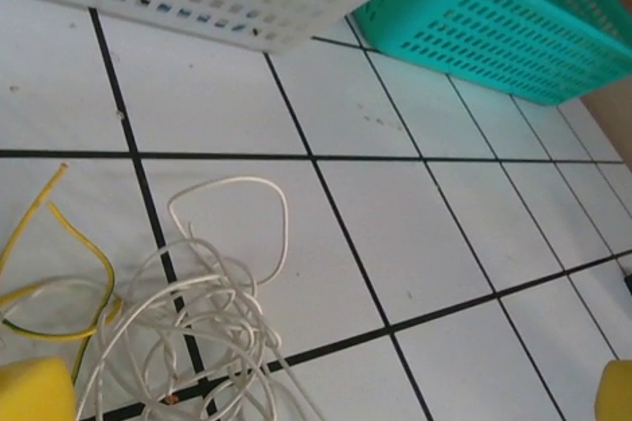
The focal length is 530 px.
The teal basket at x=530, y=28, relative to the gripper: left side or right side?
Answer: right
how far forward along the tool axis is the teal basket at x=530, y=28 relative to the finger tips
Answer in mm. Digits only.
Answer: 344
